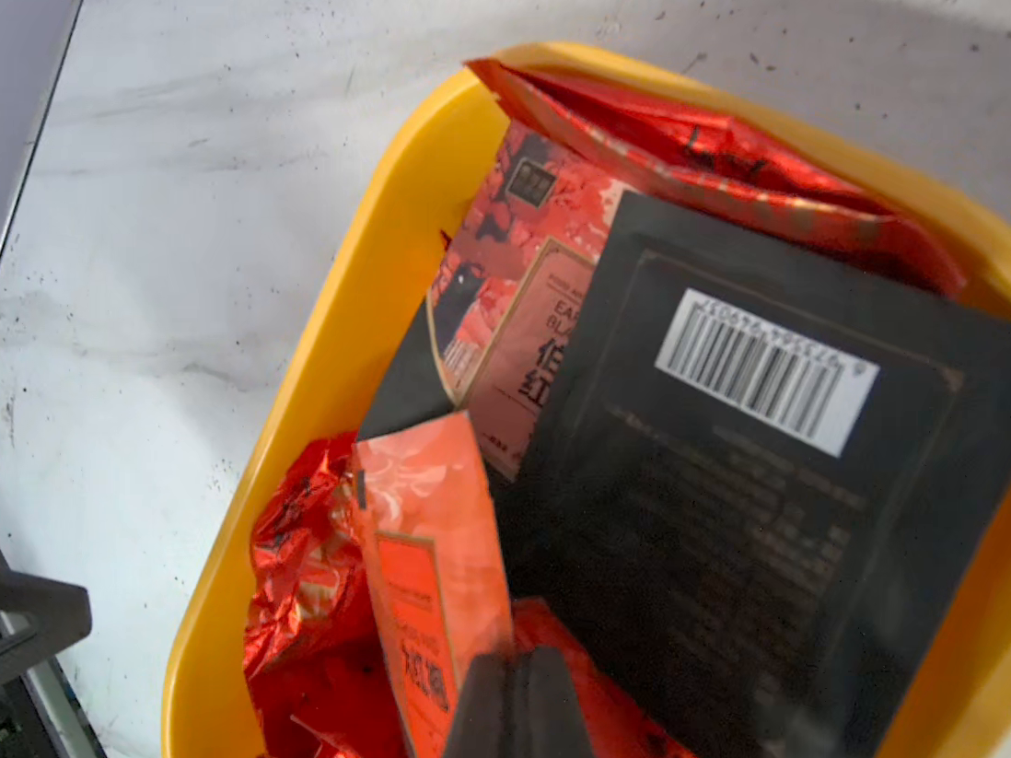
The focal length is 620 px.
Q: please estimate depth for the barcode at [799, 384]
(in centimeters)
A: Along the camera's viewing axis, the barcode at [799, 384] is 11.0 centimeters out.
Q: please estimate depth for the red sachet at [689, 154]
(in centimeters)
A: Along the camera's viewing axis, the red sachet at [689, 154] is 12.2 centimeters out.
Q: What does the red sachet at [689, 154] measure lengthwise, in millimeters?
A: The maximum extent of the red sachet at [689, 154] is roughly 94 millimeters.
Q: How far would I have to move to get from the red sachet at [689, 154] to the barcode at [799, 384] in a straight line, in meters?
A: The distance from the red sachet at [689, 154] to the barcode at [799, 384] is 0.046 meters.
